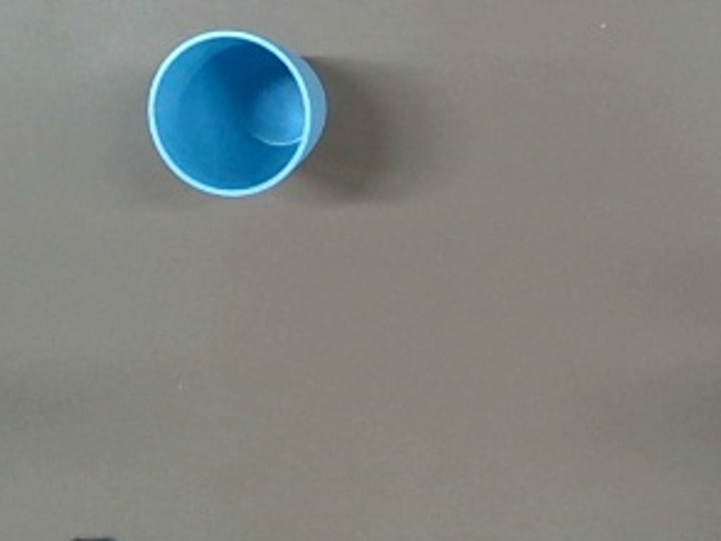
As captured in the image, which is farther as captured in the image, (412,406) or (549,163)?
(412,406)

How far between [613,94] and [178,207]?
0.872 ft

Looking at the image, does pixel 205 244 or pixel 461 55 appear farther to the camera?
pixel 205 244

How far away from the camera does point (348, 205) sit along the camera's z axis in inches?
22.36

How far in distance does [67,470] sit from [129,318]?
0.111 m

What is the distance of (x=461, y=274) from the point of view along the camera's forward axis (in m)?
0.567

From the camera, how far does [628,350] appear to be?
562mm

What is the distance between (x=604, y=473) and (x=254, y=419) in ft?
0.718

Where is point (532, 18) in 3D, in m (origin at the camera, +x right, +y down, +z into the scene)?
(0.098, -0.144, 0.528)

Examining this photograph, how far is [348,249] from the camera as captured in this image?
57.4cm

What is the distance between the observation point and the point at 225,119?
1.799ft

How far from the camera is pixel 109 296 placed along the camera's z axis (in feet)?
1.977

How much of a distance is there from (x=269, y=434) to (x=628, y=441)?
0.222m

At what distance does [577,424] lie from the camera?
0.577 meters

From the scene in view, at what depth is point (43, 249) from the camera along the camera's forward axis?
602 mm

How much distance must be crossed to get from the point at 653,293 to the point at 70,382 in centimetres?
36.3

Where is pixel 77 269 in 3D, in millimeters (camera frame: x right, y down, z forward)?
(-170, -2, 602)

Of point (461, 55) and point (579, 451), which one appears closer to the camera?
point (461, 55)

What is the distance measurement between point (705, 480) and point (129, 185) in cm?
39.3

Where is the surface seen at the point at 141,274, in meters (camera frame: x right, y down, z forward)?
(-0.131, 0.001, 0.597)

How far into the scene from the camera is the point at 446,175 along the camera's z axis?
55.5 centimetres
